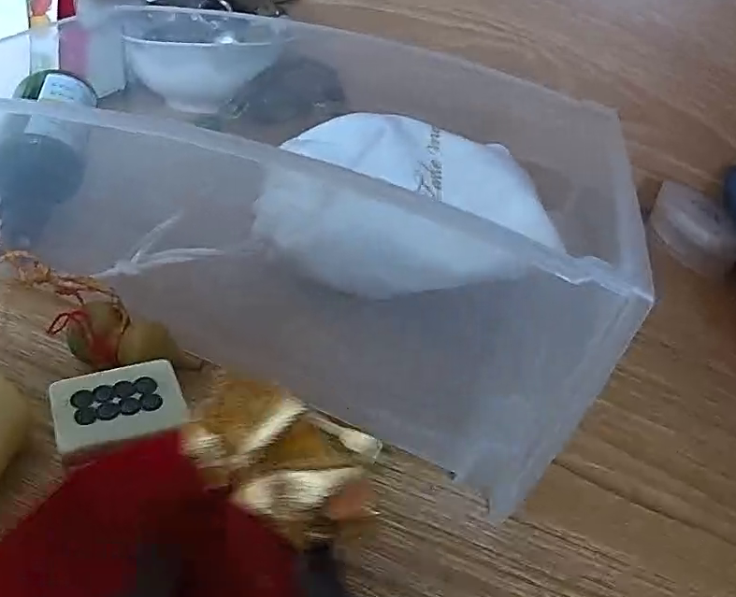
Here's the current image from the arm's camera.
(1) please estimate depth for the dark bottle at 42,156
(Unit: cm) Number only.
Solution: 14.3
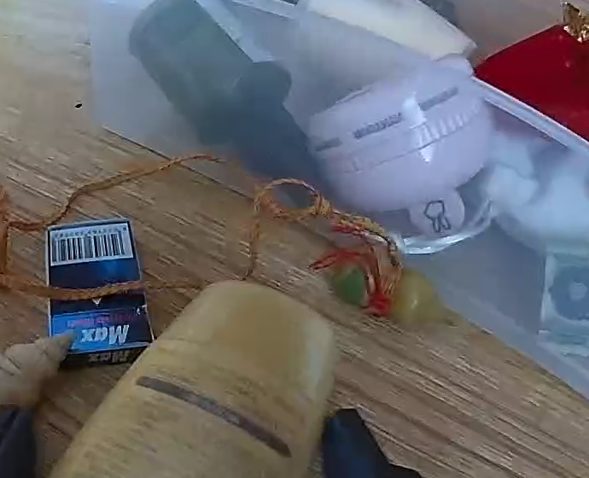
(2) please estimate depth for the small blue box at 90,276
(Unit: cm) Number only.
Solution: 14.1
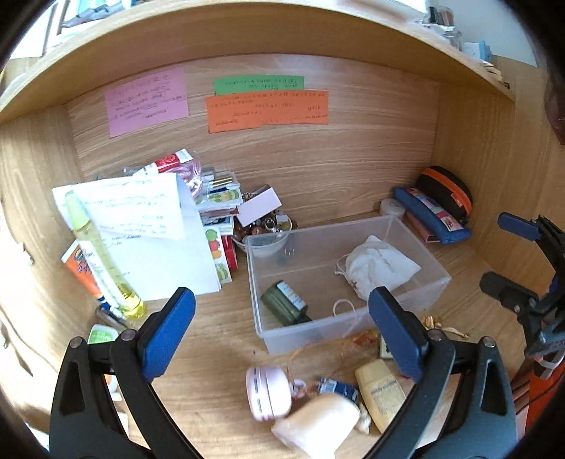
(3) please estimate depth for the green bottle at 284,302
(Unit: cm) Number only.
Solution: 25.7
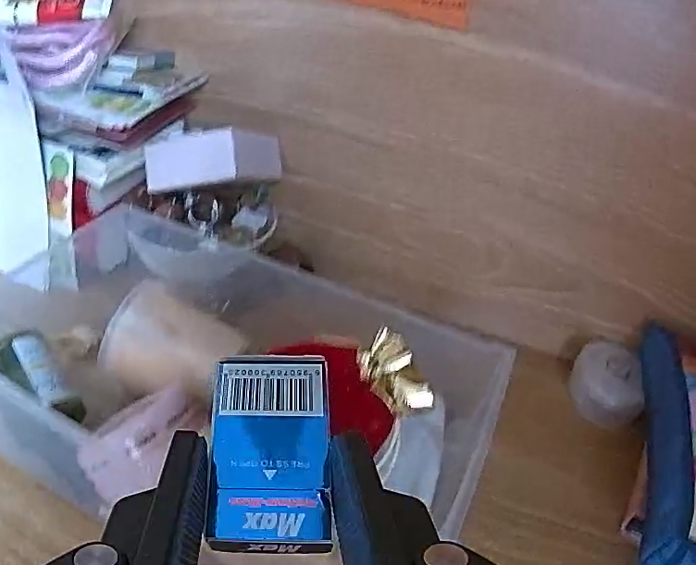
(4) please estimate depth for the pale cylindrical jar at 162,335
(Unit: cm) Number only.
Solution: 27.8
